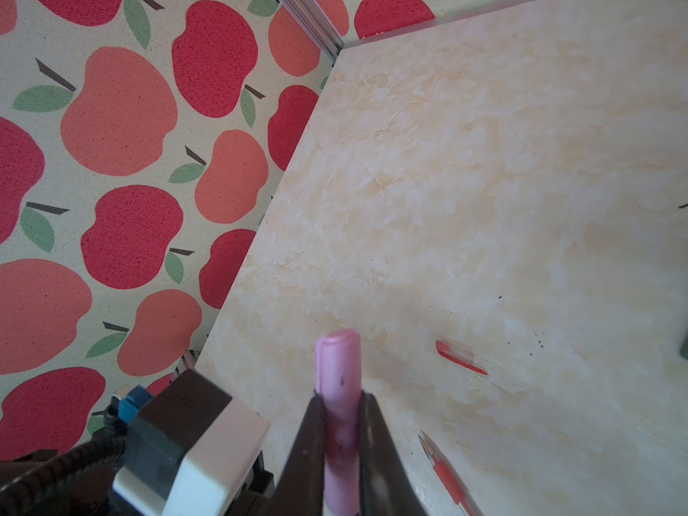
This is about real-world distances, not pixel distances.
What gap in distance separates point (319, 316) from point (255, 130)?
410mm

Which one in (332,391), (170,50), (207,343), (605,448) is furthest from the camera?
(207,343)

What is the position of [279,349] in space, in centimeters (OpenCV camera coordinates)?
(-10.2, 13.5, 46.2)

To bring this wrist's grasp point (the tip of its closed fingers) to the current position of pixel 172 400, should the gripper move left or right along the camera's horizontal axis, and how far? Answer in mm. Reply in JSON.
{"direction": "left", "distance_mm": 68}

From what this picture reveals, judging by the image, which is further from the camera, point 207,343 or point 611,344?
point 207,343

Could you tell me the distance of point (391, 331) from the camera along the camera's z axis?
0.347m

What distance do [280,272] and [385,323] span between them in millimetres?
236

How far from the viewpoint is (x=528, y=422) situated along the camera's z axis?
0.246 metres

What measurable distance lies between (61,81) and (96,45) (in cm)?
7.1

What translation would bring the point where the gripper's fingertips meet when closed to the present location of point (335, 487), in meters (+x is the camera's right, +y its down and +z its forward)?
(-0.001, 0.023, 0.000)

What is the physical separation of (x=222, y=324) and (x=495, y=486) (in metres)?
0.506

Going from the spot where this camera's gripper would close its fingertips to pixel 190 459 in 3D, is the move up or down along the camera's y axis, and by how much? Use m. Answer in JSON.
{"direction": "down", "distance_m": 0.021}

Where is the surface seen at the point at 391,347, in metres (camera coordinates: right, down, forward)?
(0.055, 0.097, 0.342)

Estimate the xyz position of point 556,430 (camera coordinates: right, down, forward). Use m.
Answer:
(0.167, 0.126, 0.233)

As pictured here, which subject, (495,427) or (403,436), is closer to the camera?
(495,427)

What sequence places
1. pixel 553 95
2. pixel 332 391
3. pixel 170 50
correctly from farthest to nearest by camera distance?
pixel 170 50 > pixel 553 95 > pixel 332 391

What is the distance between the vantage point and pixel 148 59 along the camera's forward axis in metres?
0.457

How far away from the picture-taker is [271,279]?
0.528 m

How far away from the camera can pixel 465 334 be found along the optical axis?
0.294 m

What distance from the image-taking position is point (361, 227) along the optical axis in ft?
1.391

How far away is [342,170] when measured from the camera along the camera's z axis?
1.607 ft

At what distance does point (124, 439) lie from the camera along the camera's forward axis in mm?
122

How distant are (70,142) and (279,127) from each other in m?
0.362

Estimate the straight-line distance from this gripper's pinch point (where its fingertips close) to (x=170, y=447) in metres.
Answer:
0.065

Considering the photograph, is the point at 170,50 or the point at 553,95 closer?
the point at 553,95

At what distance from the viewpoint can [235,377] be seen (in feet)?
1.675

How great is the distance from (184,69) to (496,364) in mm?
626
